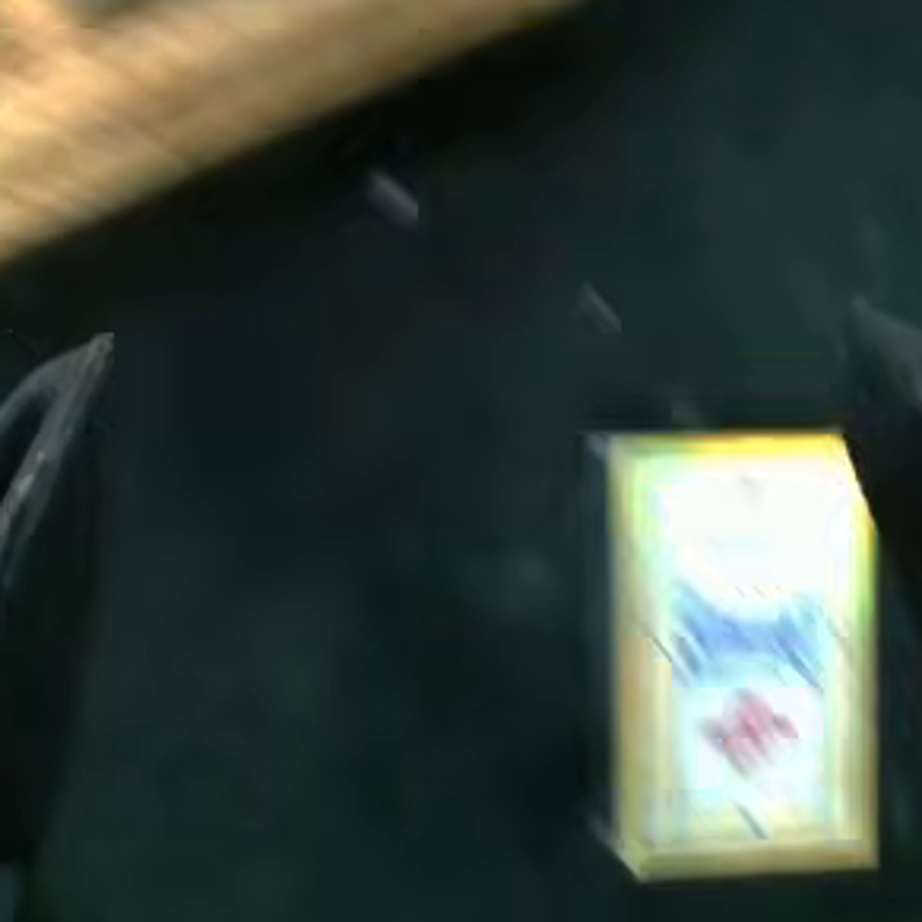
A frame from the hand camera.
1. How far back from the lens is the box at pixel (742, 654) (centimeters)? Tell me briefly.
The camera sees the box at pixel (742, 654) at a depth of 24 centimeters.
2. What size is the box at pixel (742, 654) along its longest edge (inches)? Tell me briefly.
The longest visible dimension of the box at pixel (742, 654) is 4 inches.
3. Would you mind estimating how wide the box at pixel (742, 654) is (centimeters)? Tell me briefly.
The width of the box at pixel (742, 654) is 6 centimeters.
